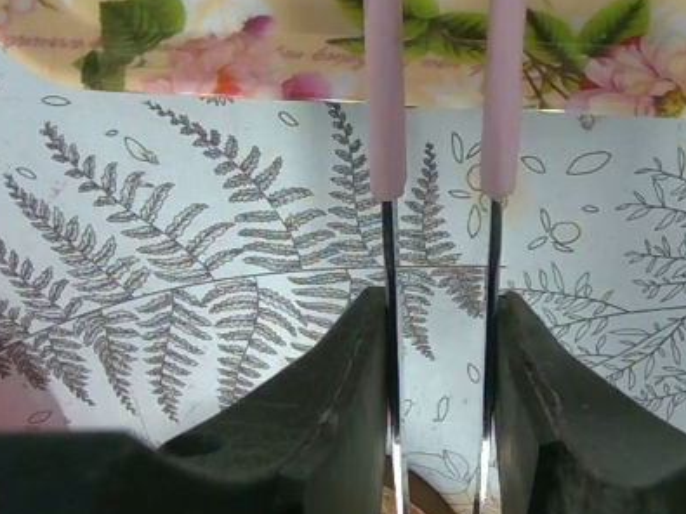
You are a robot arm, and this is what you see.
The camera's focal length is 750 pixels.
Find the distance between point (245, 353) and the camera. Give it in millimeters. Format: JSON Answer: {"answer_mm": 216}
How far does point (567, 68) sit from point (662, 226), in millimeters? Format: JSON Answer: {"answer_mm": 49}
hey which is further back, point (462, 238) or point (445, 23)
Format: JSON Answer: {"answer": "point (462, 238)"}
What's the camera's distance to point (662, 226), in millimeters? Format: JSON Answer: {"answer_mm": 173}
